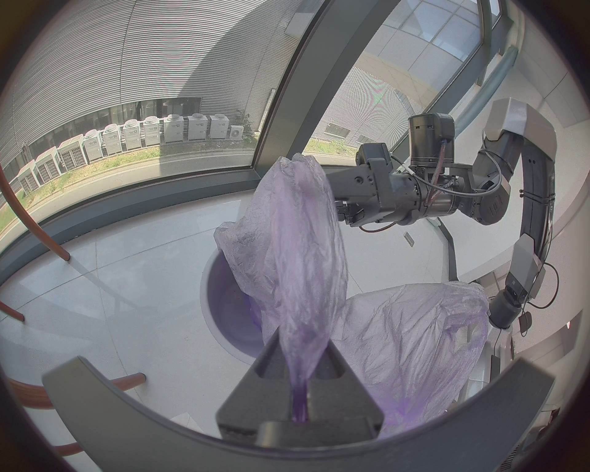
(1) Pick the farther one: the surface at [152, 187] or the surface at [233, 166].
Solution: the surface at [233, 166]
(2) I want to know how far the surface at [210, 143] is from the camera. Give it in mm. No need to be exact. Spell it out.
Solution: four hundred fifty-eight millimetres
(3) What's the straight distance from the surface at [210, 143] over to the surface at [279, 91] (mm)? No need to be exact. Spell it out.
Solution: two hundred eighty-six millimetres
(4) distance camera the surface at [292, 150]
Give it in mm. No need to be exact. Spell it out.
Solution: four hundred eighty-five millimetres
